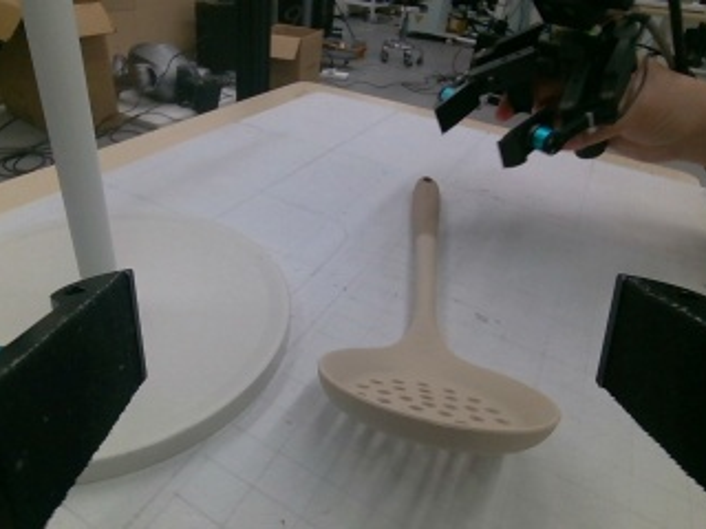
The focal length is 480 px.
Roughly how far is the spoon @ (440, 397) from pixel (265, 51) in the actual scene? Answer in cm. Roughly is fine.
145 cm

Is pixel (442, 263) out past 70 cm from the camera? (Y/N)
N

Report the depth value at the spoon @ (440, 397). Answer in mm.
221 mm

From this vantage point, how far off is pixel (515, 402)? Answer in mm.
229 mm

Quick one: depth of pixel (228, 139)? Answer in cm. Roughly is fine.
51 cm

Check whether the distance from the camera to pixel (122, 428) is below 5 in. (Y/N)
N

